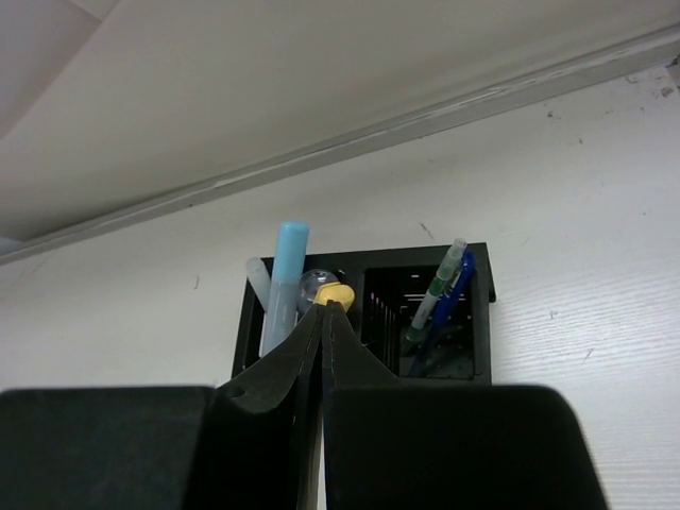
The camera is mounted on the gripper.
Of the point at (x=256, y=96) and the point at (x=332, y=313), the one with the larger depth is the point at (x=256, y=96).
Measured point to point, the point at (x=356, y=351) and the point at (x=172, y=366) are 18 inches apart.
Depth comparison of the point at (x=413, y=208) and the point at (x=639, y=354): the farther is the point at (x=413, y=208).
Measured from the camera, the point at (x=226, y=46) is 16 inches away.
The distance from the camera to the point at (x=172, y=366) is 20 inches.
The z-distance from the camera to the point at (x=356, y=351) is 4 inches.
